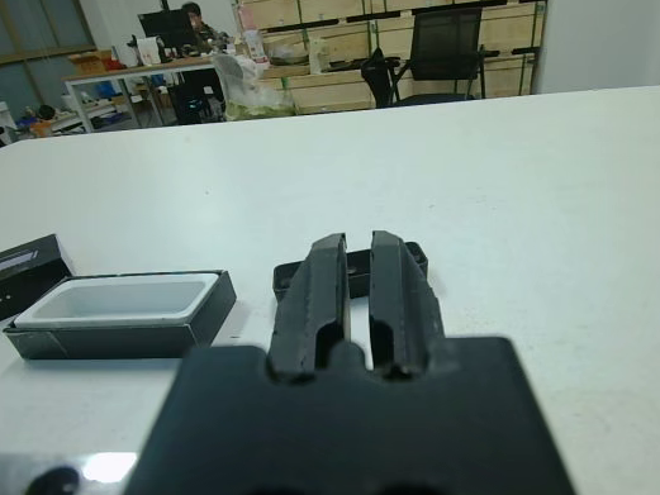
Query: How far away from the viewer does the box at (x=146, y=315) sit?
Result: 199 millimeters
